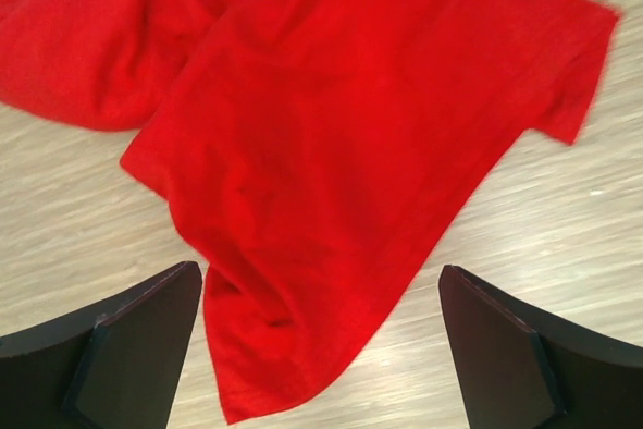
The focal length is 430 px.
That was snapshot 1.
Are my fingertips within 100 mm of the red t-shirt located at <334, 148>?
No.
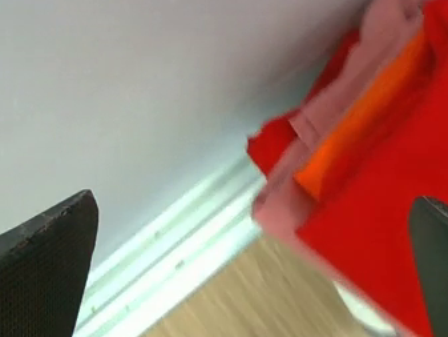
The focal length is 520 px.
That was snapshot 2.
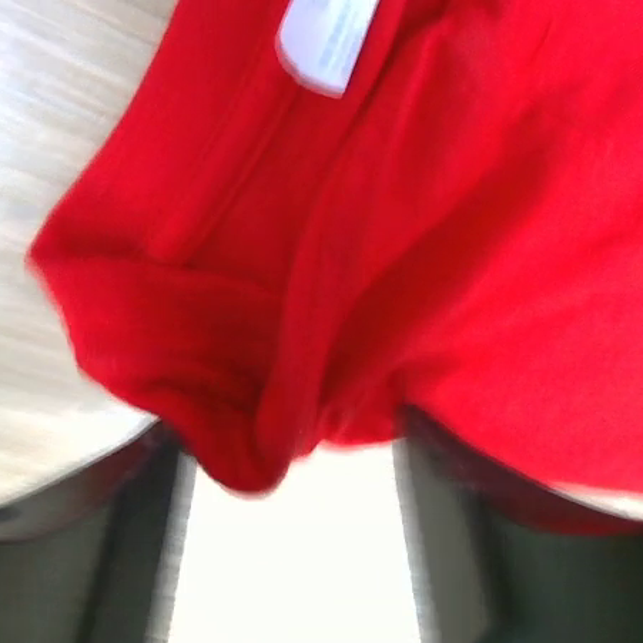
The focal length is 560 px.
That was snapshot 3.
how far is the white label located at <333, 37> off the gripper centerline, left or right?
Right by 8 mm.
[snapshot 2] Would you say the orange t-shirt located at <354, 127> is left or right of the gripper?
Right.
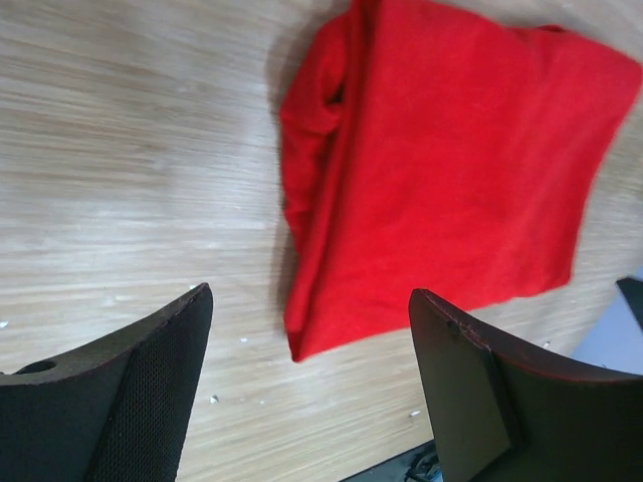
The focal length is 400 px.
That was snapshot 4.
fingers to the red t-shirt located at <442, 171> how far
Approx. 108 mm.
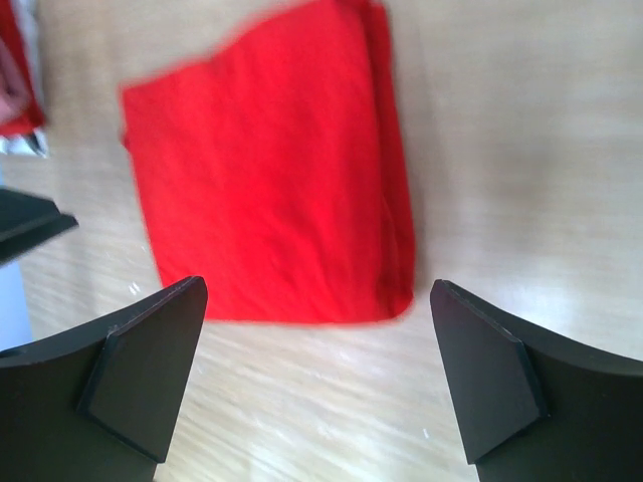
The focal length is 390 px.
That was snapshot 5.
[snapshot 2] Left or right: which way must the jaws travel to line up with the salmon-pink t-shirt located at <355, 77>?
Right.
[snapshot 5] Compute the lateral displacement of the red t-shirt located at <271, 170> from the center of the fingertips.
Left by 29 mm.
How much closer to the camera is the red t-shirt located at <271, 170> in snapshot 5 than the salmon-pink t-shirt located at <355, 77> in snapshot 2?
115 mm.
